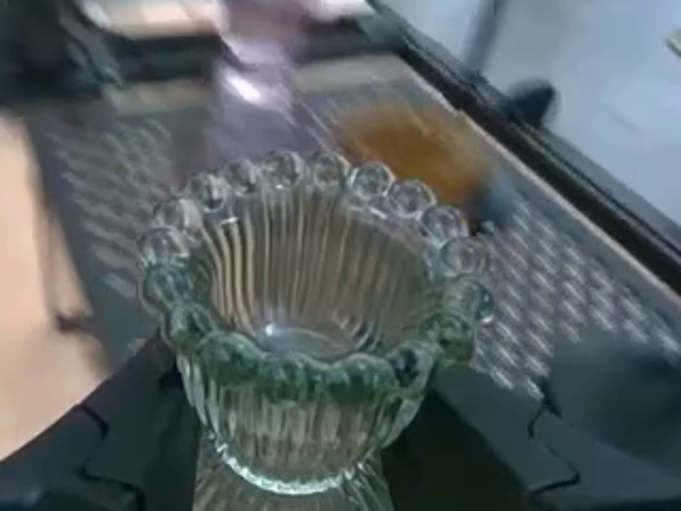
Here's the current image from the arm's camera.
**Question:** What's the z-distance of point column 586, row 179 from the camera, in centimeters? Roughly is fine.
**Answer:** 60 centimeters

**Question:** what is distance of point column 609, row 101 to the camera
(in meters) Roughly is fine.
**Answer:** 2.84 meters

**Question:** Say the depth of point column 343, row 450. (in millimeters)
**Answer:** 84 millimeters

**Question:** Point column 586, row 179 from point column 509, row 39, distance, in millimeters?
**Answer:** 2690 millimeters

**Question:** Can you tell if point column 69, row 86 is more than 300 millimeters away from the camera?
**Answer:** Yes

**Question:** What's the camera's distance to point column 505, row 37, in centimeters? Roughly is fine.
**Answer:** 311 centimeters

